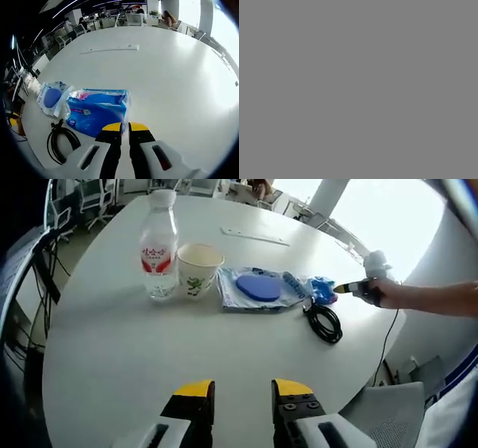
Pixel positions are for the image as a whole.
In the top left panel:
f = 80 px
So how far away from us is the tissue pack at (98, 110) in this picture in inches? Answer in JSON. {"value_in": 4.9}
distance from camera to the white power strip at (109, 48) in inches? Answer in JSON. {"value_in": 12.9}
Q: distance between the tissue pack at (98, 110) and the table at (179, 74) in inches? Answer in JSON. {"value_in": 9.5}
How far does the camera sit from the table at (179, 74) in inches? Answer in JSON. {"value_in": 7.7}
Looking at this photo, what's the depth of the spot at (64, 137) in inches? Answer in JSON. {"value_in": 4.8}
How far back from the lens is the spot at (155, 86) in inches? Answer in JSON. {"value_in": 7.2}
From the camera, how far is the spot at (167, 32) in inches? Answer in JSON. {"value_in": 19.2}
